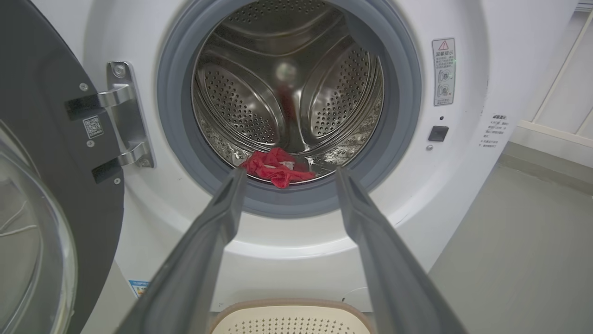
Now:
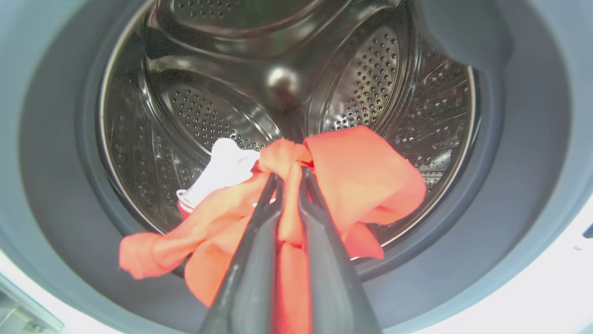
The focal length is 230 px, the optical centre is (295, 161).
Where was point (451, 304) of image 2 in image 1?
[367, 179]
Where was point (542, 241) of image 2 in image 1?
[406, 132]
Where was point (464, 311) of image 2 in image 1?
[376, 189]
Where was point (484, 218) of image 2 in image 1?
[384, 128]
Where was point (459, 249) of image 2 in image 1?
[373, 150]
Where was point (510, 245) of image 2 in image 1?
[392, 135]
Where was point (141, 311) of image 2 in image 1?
[191, 167]
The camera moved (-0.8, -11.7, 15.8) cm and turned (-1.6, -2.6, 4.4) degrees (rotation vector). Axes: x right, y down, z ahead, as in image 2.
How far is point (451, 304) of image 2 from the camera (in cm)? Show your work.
In image 1: (367, 179)
Lens distortion: small
Corrected for the turn = (367, 179) rotated by (1.6, 2.6, -4.4) degrees = (379, 167)
Disparity in y = 167 - 304 = -137 px
Pixels from centre = 167 - 161 = 6 px
Depth = (focal length × move down - pixels from centre × move ahead) / disparity = (230 × (-11.7) - 6 × 15.8) / (-137) = (-2691 - 94.8) / (-137) = -2785.8 / (-137) = 20.3 cm
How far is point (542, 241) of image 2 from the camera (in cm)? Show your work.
In image 1: (406, 132)
Lens distortion: too large to triangulate
Depth ≈ 15.1 cm
